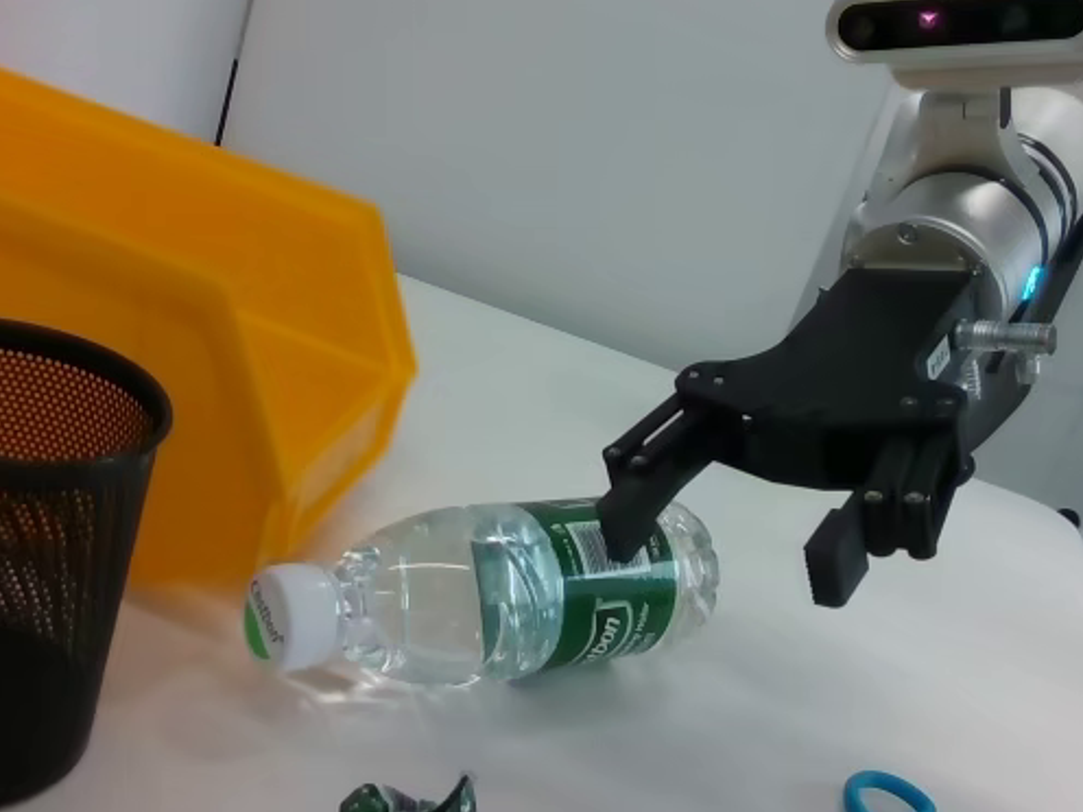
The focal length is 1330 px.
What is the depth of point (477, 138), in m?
0.852
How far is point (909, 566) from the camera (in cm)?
65.4
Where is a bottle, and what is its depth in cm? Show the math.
Pixel: (496, 594)
Edges: (472, 505), (490, 680)
Apparent span = √((490 − 472)² + (680 − 505)²) = 176 px
Physical span ≈ 5.8 cm
Depth = focal length × physical span ÷ apparent span = 1330 × 5.8 ÷ 176 = 43.8 cm
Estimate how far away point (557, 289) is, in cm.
86.9
